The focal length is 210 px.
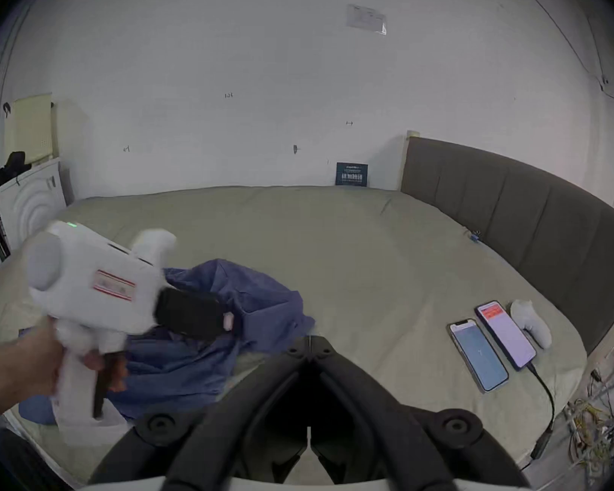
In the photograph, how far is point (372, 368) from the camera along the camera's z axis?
252 mm

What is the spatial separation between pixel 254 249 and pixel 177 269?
18.0 cm

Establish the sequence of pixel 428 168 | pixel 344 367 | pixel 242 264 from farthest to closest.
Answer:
1. pixel 428 168
2. pixel 242 264
3. pixel 344 367

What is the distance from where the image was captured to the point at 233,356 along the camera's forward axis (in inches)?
9.65

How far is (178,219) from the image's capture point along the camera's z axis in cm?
61.9

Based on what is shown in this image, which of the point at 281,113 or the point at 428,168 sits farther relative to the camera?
the point at 281,113

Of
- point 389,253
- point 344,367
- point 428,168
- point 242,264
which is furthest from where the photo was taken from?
point 428,168

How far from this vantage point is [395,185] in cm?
114.3

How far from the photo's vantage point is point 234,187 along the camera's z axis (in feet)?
3.191

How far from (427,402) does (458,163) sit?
75.5cm

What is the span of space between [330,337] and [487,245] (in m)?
0.568

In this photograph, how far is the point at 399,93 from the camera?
885 mm

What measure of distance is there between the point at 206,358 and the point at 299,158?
98.7cm

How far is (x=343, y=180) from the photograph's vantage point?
1106mm

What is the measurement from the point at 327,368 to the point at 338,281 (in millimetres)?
334

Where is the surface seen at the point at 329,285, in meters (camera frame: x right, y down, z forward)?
(0.042, 0.075, 0.394)

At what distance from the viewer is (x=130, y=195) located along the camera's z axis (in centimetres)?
89.7

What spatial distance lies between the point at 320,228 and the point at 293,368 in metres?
0.527

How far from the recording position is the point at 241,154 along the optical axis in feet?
3.208

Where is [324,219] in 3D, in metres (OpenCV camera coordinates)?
(0.054, -0.081, 0.654)

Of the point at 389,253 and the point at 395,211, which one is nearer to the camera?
the point at 389,253

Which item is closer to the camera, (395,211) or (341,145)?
(395,211)

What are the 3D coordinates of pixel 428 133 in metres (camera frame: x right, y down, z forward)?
(0.703, -0.652, 1.004)
